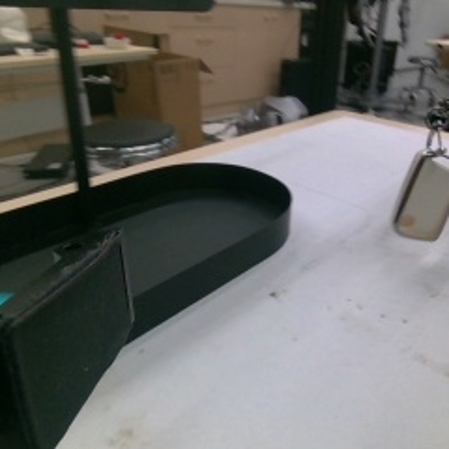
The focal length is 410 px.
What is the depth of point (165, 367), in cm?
22.5
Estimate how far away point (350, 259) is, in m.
0.329
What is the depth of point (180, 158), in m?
0.563
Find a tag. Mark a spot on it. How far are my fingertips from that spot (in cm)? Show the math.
Where the fingertips would meet: at (315, 251), depth ≈ 11.4 cm
Tag: at (427, 193), depth ≈ 31.8 cm
Ahead = object depth − fingertip depth = 31.8 − 11.4 = 20.4 cm
Right of the fingertips ≈ 10.5 cm
Down from the fingertips ≈ -3.2 cm
Straight-line distance = √(ahead² + right² + down²) = √(20.4² + 10.5² + (-3.2)²) = 23.2 cm
